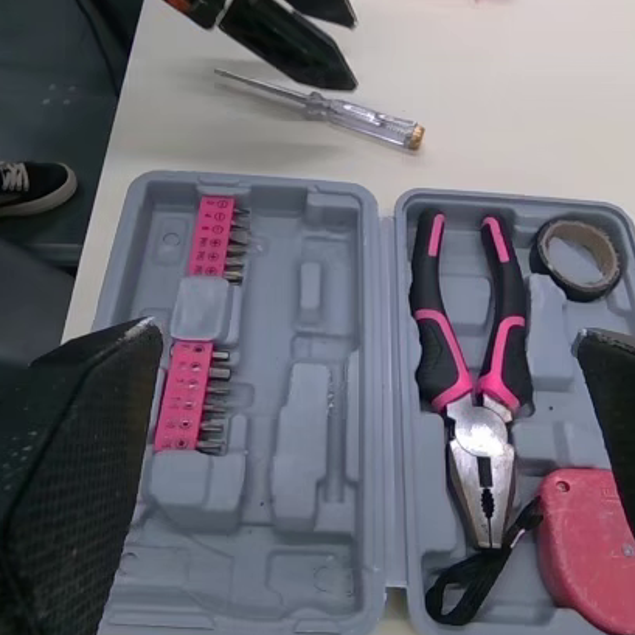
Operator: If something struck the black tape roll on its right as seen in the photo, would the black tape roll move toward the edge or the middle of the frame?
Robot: the middle
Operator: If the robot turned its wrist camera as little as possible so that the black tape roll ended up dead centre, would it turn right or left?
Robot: right
